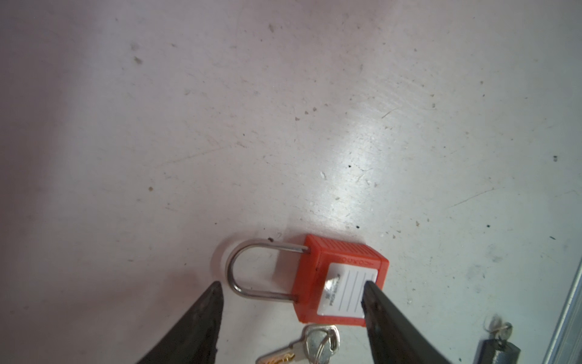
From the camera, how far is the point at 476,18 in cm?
13.6

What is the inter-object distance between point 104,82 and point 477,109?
221 mm

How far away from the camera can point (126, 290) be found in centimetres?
9.9

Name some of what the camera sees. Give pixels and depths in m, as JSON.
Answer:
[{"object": "loose ringed key", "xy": [315, 338], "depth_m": 0.130}, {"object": "red plastic padlock", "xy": [327, 261], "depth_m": 0.106}]

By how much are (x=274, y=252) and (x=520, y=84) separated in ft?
0.706

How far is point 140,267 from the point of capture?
100 mm

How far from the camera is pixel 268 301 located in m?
0.120

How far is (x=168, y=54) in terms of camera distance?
0.304ft

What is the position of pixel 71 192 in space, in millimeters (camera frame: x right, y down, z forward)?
(-97, 6, 89)

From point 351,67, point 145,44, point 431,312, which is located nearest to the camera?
point 145,44

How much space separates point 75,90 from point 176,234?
0.233ft

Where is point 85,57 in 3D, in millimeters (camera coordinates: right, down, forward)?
(-87, -47, 85)

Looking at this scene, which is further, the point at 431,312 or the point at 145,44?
the point at 431,312

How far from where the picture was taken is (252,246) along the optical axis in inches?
4.42

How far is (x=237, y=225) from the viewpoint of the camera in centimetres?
11.0

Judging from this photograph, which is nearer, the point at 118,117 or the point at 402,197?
the point at 118,117

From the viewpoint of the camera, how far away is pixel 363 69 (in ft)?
0.389

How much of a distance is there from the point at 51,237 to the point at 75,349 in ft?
0.173
